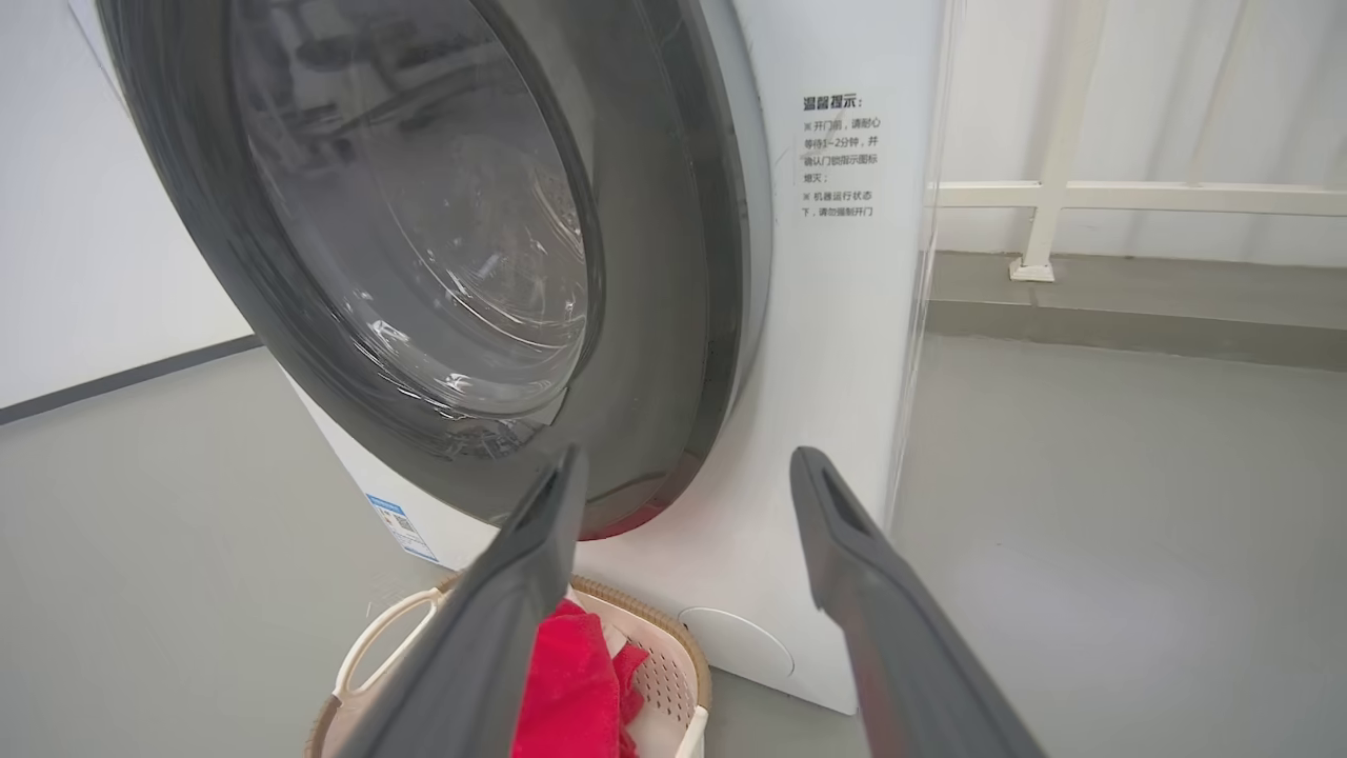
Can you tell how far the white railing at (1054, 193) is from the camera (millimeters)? Estimated at 947 millimeters.
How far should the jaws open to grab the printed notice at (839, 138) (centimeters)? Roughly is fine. 4 centimeters wide.
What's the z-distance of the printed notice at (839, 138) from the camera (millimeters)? That's 213 millimeters.
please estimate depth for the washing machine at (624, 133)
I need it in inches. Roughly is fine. The camera is 8 inches from the washing machine at (624, 133).
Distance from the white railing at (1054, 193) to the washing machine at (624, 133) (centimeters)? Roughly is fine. It comes to 110 centimeters.
